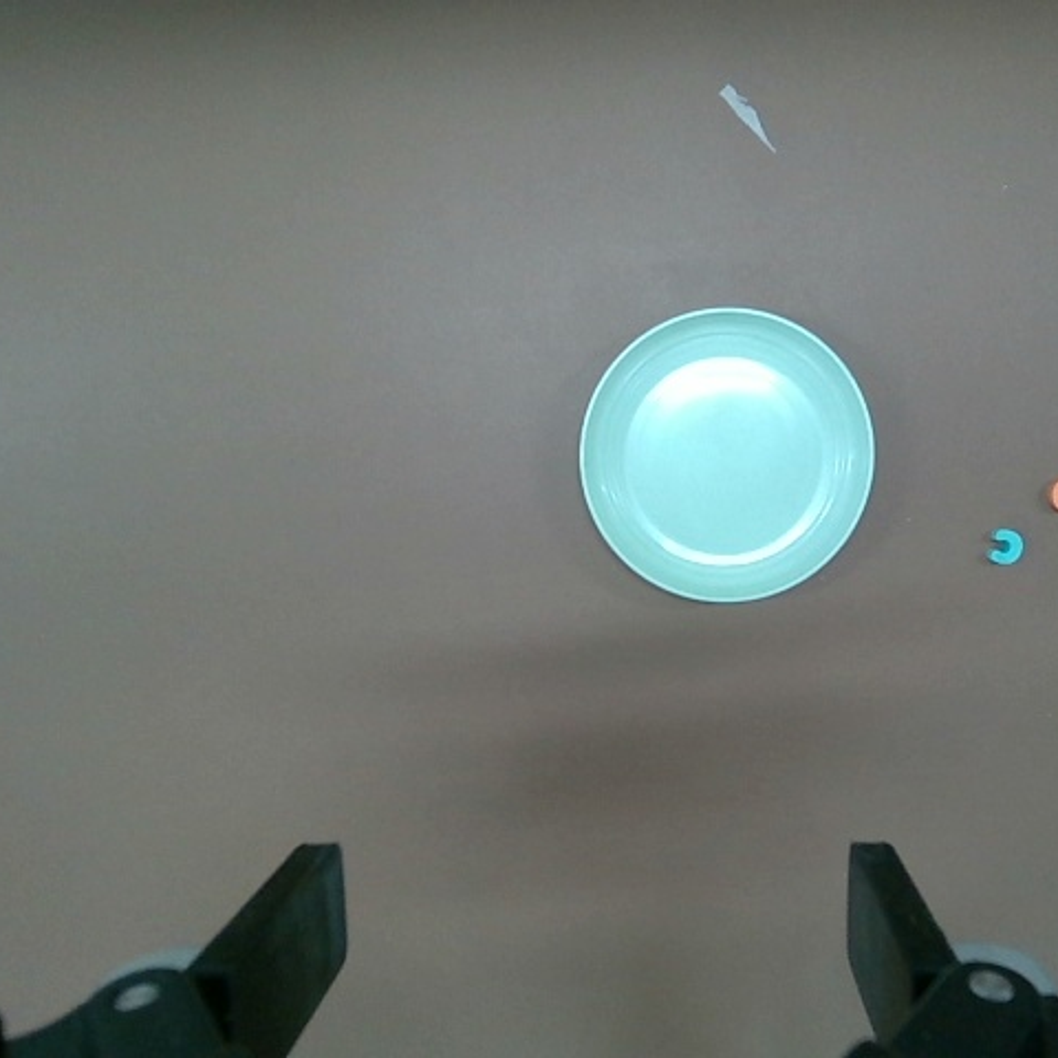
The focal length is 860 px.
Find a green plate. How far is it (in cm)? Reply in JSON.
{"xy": [726, 430], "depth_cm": 58.8}
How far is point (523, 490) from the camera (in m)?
0.599
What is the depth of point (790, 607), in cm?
61.0
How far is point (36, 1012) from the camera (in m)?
0.642
